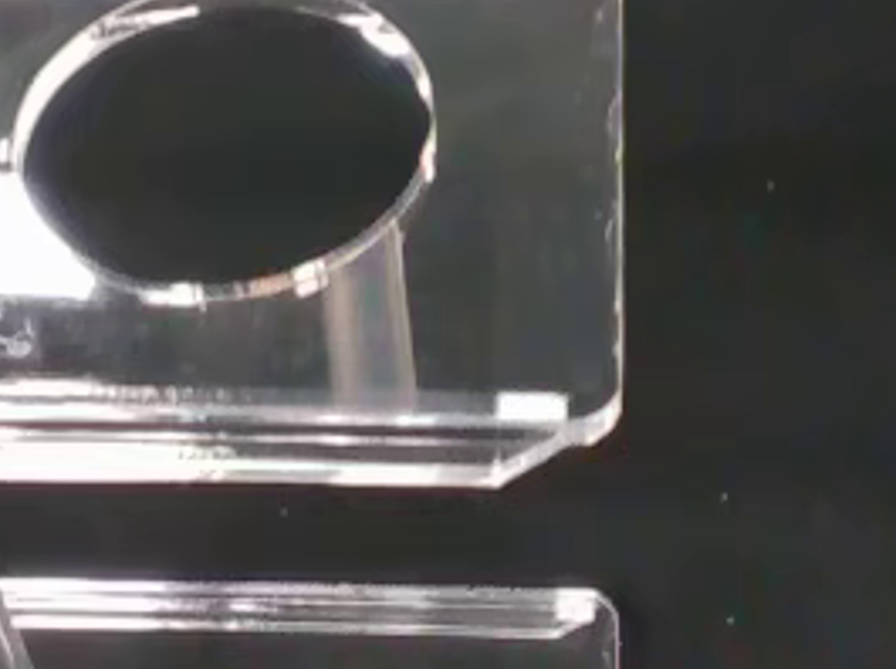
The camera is 34.8 cm above the table.
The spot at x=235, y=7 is 18.7 cm above the table.
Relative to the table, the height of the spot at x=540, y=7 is 18.7 cm.
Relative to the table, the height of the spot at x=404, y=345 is 18.7 cm.
